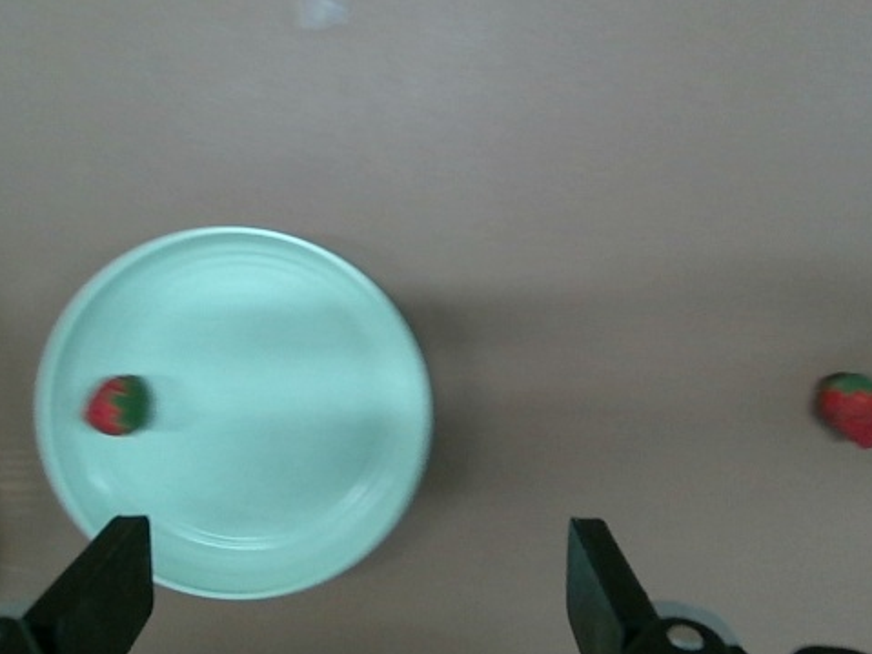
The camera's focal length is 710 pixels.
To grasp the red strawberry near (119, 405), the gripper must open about 3.0 centimeters.
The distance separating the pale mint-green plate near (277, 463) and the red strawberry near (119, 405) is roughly 8.9 centimeters.
